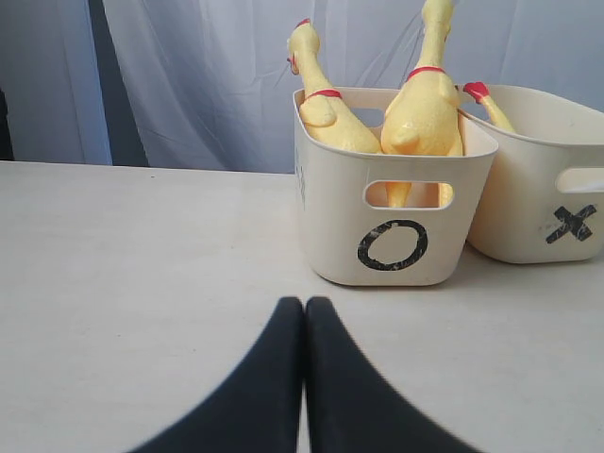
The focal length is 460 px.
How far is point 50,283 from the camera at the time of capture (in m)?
0.443

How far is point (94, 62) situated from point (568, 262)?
34.93 inches

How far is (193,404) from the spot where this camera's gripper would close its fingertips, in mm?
251

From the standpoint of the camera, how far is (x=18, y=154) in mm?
1074

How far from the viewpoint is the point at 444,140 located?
1.559 ft

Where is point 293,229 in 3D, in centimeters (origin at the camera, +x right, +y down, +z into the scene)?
(-0.9, 2.9, 55.7)

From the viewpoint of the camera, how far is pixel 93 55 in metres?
0.923

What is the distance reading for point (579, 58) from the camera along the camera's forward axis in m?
0.761

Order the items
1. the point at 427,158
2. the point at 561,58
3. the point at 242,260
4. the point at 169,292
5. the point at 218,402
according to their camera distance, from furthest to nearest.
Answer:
the point at 561,58, the point at 242,260, the point at 169,292, the point at 427,158, the point at 218,402

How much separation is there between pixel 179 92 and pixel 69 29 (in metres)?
0.265

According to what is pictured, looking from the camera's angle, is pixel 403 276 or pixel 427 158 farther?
pixel 403 276

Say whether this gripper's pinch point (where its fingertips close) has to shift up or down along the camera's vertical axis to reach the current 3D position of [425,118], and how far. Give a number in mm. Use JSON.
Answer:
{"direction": "up", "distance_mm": 121}

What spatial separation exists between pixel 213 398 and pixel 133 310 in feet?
1.224

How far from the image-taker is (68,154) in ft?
3.557

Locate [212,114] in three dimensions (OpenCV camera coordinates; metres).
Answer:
(-0.170, -0.175, 0.895)

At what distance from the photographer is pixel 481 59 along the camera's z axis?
76.9 cm

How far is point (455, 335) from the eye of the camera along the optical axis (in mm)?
410

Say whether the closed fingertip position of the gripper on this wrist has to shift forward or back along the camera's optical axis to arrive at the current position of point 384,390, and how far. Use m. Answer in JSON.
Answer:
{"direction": "back", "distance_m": 0.044}

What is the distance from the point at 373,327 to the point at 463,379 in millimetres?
83

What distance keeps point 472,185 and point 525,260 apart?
14.6cm

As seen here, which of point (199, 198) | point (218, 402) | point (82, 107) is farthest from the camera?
point (82, 107)

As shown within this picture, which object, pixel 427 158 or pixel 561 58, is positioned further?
pixel 561 58

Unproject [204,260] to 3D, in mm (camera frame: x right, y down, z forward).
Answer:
(-102, 57, 491)

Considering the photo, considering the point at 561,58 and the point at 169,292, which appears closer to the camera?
the point at 169,292

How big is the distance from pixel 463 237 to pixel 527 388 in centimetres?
14.4

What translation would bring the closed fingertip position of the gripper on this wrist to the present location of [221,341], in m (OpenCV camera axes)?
(-0.068, 0.081, 0.268)

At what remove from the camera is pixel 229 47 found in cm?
78.6
